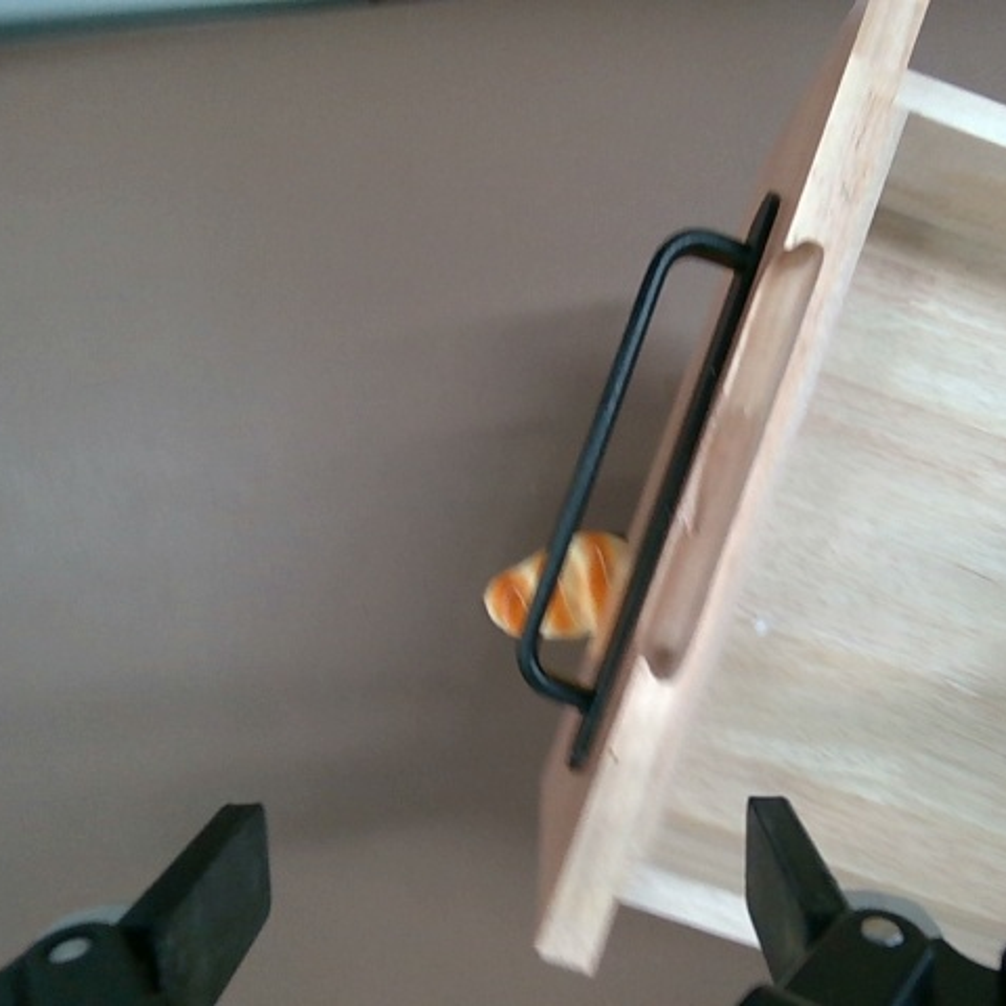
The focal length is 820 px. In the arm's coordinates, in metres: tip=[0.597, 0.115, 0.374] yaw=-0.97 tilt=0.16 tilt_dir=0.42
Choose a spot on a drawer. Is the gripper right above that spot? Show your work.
Drawer: pixel (929, 623)
Going straight down, the gripper lands at: (515, 668)
Gap right in the image ~ 0.168 m
Gap up in the image ~ 0.003 m
Image right, in the arm's axes = (cos(yaw), sin(yaw)) = (cos(-0.97), sin(-0.97)) = (0.565, -0.825)
Image up, in the arm's axes = (-sin(yaw), cos(yaw)) = (0.825, 0.565)
Move = gap right * image right + gap up * image up = 0.168 * (0.565, -0.825) + 0.003 * (0.825, 0.565) = (0.097, -0.137) m
Target = tip + move = (0.597, 0.115) + (0.097, -0.137) = (0.694, -0.022) m
Distance to move = sqrt(0.097**2 + (-0.137)**2) = 0.168 m
Lined up (within 0.02 m)? 0.168 >= 0.02, so no
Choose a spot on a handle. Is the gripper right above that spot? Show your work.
Handle: pixel (738, 256)
Going straight down, the gripper lands at: (515, 668)
Gap right in the image ~ 0.075 m
Gap up in the image ~ 0.136 m
Image right, in the arm's axes = (cos(yaw), sin(yaw)) = (cos(-0.97), sin(-0.97)) = (0.565, -0.825)
Image up, in the arm's axes = (-sin(yaw), cos(yaw)) = (0.825, 0.565)
Move = gap right * image right + gap up * image up = 0.075 * (0.565, -0.825) + 0.136 * (0.825, 0.565) = (0.155, 0.015) m
Target = tip + move = (0.597, 0.115) + (0.155, 0.015) = (0.752, 0.130) m
Distance to move = sqrt(0.155**2 + 0.015**2) = 0.156 m
Lined up (within 0.02 m)? 0.156 >= 0.02, so no
